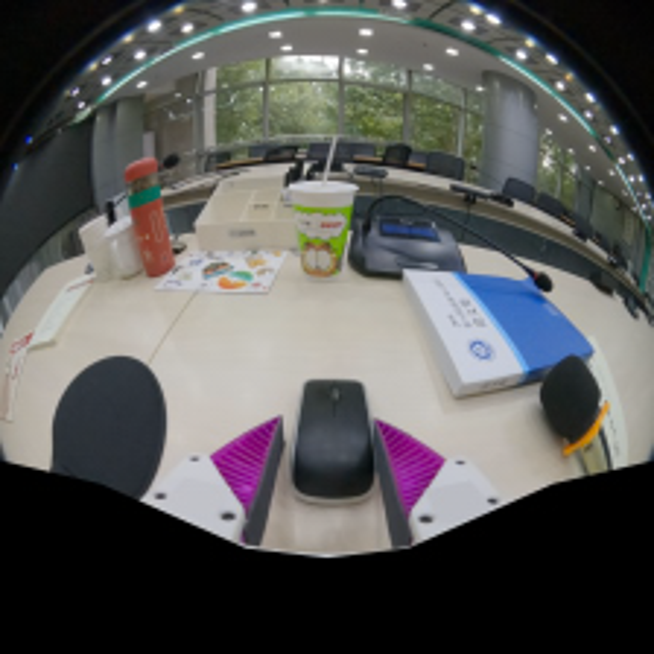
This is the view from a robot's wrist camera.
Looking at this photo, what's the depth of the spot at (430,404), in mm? Maybe 217 mm.
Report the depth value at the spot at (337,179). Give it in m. Somewhere near 1.275 m.
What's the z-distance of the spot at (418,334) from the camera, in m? About 0.290 m.
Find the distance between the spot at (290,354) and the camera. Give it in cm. Maybe 26.1 cm.
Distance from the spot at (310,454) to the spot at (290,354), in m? I get 0.136 m.
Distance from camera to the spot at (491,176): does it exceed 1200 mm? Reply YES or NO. YES.
